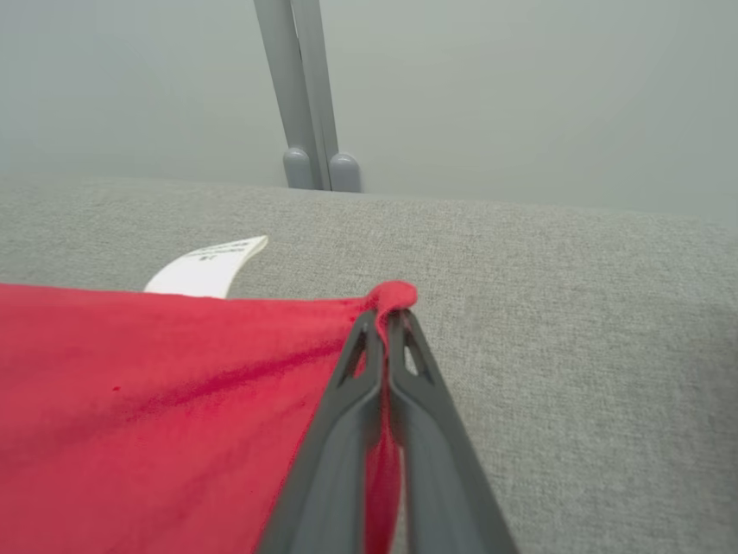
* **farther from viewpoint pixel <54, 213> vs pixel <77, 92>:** pixel <77, 92>
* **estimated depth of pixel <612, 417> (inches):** 5.6
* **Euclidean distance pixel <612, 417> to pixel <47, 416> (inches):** 7.4
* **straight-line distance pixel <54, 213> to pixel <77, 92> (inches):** 17.8
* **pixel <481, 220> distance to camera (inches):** 9.6
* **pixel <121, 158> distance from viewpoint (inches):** 26.0
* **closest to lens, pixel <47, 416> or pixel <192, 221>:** pixel <47, 416>
